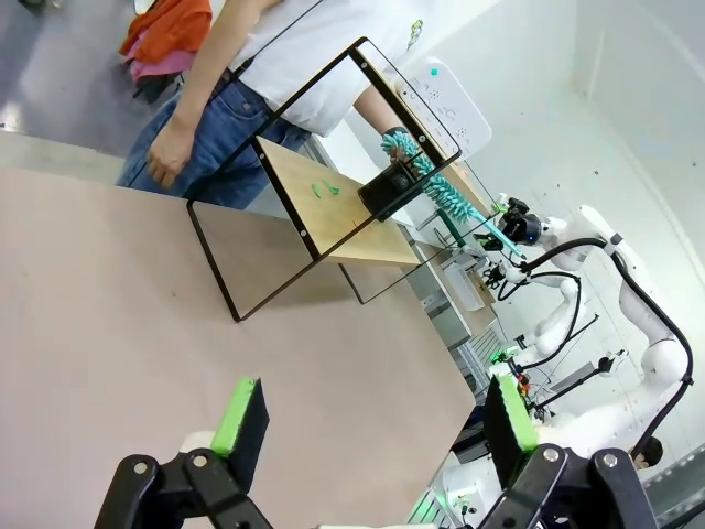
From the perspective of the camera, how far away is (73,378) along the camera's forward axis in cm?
30.2

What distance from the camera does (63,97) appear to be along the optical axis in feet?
5.205

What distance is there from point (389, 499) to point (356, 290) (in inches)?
19.77

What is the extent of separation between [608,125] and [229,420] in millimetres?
3709

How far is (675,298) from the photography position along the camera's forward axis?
8.163 feet

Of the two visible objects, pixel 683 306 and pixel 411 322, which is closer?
pixel 411 322

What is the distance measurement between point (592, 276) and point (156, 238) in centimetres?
323.1

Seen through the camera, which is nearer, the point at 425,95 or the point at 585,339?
the point at 425,95

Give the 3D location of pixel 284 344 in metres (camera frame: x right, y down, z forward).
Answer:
(-0.118, 0.091, 0.605)

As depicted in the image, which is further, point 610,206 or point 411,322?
point 610,206

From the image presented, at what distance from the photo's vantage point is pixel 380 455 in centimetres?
62.1

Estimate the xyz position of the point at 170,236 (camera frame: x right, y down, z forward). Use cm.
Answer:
(-27.6, -7.1, 52.9)

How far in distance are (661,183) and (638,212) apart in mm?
321

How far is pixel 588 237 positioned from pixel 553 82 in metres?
2.630

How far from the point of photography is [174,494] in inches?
3.13

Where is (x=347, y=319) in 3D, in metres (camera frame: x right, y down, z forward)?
(-0.027, 0.070, 0.824)

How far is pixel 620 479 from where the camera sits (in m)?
0.076

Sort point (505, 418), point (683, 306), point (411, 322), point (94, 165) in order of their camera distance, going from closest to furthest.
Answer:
point (505, 418)
point (411, 322)
point (94, 165)
point (683, 306)

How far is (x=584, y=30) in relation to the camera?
2.106 metres

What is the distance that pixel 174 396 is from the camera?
390mm

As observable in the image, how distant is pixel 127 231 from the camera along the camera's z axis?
0.462 metres

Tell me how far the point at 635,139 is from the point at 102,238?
3.433 m

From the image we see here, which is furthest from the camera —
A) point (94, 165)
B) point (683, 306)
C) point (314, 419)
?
point (683, 306)
